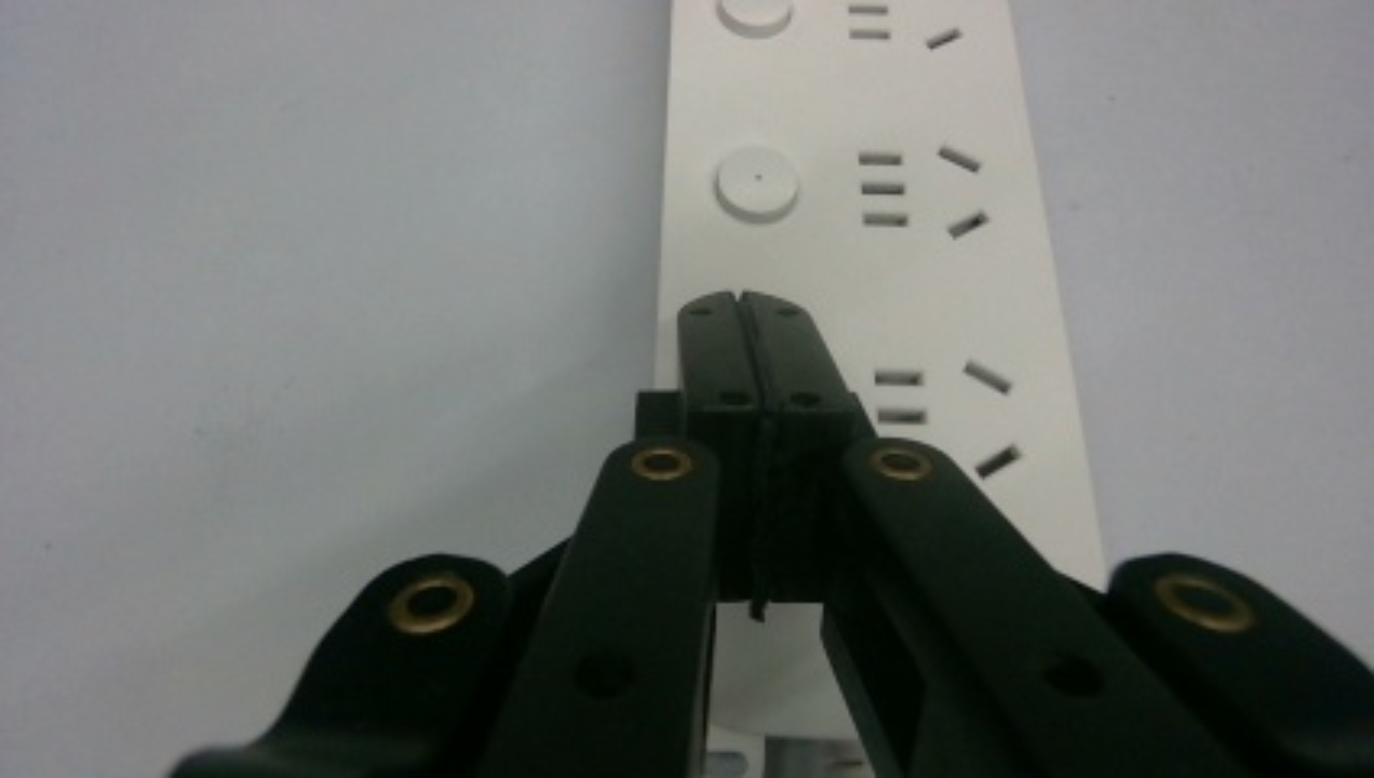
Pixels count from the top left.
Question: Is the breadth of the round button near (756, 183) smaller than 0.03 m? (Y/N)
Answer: Y.

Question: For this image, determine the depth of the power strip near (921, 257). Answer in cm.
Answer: Somewhere near 12.4 cm.

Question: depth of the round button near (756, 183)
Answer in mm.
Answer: Close to 127 mm.

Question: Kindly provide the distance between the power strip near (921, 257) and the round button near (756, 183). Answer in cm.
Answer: Straight line: 3.2 cm.

